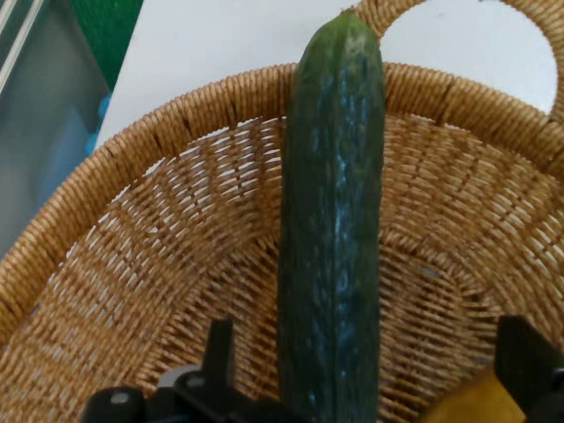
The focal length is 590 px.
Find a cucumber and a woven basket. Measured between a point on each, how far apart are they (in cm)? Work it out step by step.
Cucumber: pixel (332, 234), depth ≈ 21.4 cm
Woven basket: pixel (115, 292), depth ≈ 27.3 cm
Gap in the image plane ≈ 9.6 cm
Depth gap = 27.3 - 21.4 = 5.9 cm
Straight-line distance = sqrt(gap in the image plane^2 + depth gap^2) = sqrt(9.6^2 + 5.9^2) = 11.3 cm
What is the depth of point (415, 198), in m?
0.291
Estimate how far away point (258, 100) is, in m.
0.266
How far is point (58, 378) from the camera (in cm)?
25.7
